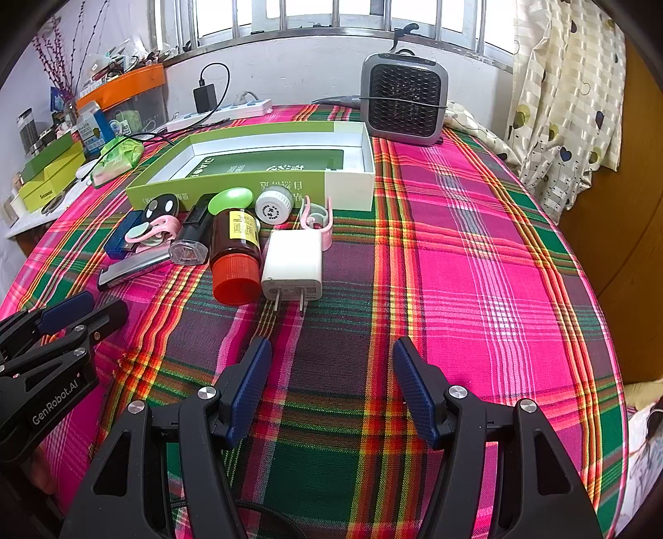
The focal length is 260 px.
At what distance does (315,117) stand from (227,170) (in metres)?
0.250

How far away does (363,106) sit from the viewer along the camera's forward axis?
289 millimetres

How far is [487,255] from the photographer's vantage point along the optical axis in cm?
16.8

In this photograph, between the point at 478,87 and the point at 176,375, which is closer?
the point at 176,375

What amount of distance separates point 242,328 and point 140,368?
70 mm

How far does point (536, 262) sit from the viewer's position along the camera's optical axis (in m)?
0.164

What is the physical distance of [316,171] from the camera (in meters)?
0.174

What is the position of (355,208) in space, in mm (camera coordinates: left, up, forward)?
(-21, 56, 197)

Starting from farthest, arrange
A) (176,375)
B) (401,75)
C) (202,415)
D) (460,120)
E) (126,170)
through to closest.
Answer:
1. (460,120)
2. (126,170)
3. (401,75)
4. (176,375)
5. (202,415)

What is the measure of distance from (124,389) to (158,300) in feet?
0.210

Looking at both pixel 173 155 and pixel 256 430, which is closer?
pixel 256 430

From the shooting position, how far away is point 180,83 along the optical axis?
507 mm

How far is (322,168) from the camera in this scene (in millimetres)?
248

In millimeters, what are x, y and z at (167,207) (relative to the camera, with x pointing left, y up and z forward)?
(140, 61, 181)

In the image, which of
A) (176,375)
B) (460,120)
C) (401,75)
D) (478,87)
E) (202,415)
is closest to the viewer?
(202,415)

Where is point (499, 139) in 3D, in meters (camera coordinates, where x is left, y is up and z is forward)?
(-0.384, 0.313, 0.416)

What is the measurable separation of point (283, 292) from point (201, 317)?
0.173ft

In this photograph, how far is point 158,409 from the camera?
6.5 cm

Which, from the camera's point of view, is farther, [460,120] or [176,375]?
[460,120]

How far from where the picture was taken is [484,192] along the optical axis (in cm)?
23.3

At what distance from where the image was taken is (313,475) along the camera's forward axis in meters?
0.084

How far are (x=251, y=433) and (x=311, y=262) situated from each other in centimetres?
9.3

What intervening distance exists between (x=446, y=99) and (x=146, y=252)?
38.0 centimetres
